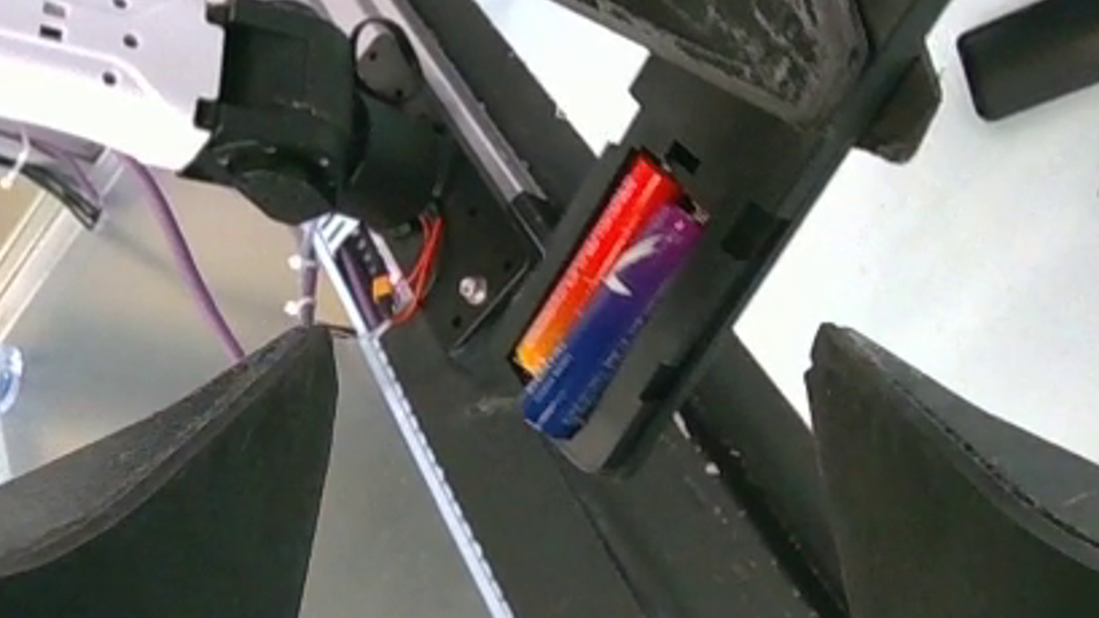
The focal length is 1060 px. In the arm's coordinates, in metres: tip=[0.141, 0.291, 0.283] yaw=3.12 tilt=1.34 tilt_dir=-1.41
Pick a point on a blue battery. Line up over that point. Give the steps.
Blue battery: at (562, 393)
Going straight down, the gripper lands at: (651, 371)
Error right in the image ≈ -0.015 m
Error up in the image ≈ -0.002 m
Image right, in the arm's axes = (cos(yaw), sin(yaw)) = (cos(3.12), sin(3.12)) = (-1.000, 0.022)
Image up, in the arm's axes = (-sin(yaw), cos(yaw)) = (-0.022, -1.000)
Move = error right · image right + error up · image up = -0.015 · (-1.000, 0.022) + (-0.002) · (-0.022, -1.000) = (0.015, 0.002) m
New position = tip + move = (0.141, 0.291) + (0.015, 0.002) = (0.156, 0.293) m
Length of the move = √(0.015² + 0.002²) = 0.015 m
Lined up already (within 0.02 m)? 0.015 < 0.02, so yes
